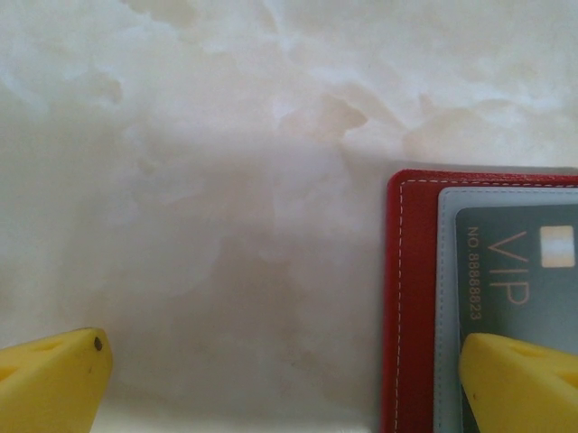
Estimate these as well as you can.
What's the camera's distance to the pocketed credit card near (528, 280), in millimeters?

93 millimeters

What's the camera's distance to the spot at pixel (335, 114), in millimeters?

100 millimeters

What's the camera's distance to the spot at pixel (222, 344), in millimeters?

101 millimeters

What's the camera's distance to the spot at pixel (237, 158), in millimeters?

100 millimeters

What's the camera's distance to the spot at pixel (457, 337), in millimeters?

92 millimeters

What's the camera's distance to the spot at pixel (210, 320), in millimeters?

100 millimeters

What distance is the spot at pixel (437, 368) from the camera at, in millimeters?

93 millimeters

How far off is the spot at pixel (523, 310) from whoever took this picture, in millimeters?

92 millimeters

